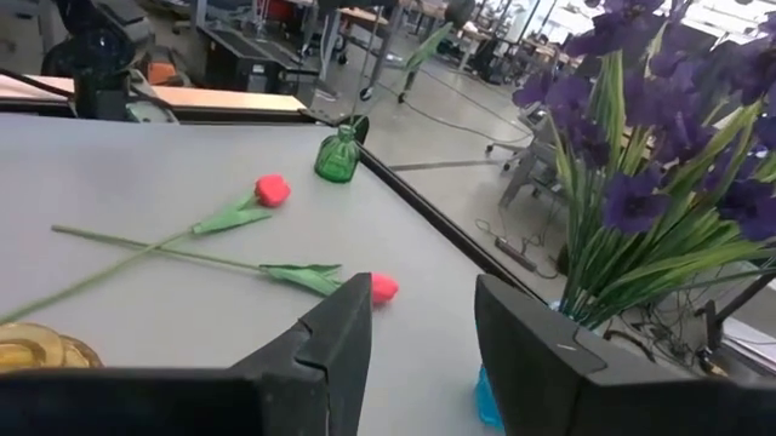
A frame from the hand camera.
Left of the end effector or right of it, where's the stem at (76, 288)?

left

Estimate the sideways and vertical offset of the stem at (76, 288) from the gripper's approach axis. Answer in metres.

It's 0.268 metres to the left and 0.110 metres down.

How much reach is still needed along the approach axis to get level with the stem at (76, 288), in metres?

About 0.182 metres, forward only.

